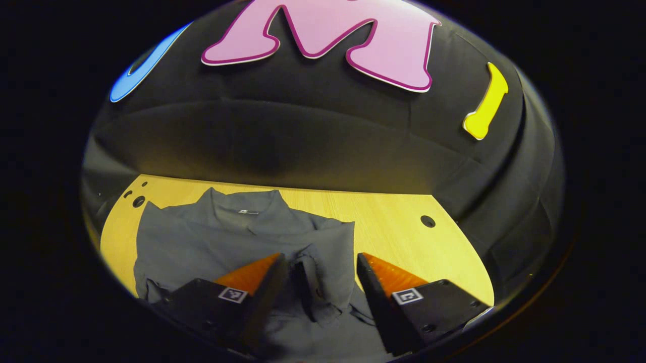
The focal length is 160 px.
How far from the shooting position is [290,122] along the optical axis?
9.10 inches

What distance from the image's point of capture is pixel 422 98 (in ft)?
0.637

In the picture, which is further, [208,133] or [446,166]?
[446,166]

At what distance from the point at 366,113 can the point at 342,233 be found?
24.5 cm

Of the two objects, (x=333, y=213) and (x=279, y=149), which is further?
(x=333, y=213)

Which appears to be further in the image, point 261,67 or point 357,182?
point 357,182

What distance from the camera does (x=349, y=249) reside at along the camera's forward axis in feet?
0.873

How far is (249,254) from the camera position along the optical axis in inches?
9.04

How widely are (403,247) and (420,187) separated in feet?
0.741

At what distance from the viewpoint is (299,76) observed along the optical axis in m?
0.170

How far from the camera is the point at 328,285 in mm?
202

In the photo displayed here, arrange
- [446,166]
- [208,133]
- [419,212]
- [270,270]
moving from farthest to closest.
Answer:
[419,212] > [446,166] > [208,133] > [270,270]

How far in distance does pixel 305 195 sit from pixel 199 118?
0.982 feet

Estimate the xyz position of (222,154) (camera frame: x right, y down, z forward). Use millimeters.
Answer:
(-197, -69, 268)

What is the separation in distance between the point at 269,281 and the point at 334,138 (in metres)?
0.246

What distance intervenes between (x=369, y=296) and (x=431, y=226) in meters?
0.374

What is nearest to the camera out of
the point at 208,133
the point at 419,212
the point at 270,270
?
the point at 270,270

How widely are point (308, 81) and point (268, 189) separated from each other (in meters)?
0.285

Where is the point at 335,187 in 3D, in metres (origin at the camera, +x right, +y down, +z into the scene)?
(0.031, 0.008, 0.394)

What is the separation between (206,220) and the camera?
0.263 m

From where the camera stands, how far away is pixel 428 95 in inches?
7.40

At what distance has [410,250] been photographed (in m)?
0.285

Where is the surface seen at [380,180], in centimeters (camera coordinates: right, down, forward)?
(13.9, -1.3, 37.2)
